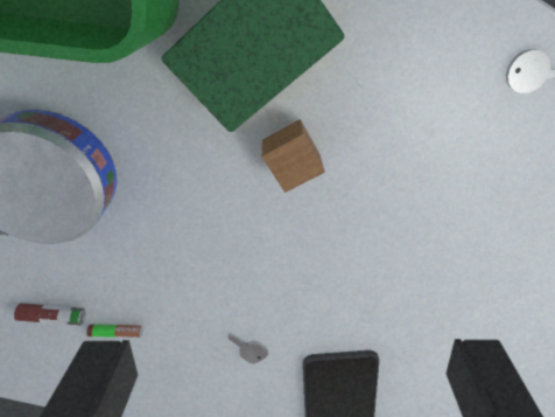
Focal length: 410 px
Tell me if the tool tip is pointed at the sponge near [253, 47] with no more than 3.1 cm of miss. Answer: No.
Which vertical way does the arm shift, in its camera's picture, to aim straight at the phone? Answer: down
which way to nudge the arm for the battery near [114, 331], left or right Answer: left
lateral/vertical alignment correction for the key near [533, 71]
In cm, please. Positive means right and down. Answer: [15.8, -4.2]
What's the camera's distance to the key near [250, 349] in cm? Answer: 38.1
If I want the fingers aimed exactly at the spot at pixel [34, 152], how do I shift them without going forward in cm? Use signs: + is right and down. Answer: [-15.3, -0.5]
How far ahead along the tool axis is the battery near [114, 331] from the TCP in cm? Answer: 17.8
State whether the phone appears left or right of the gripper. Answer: right
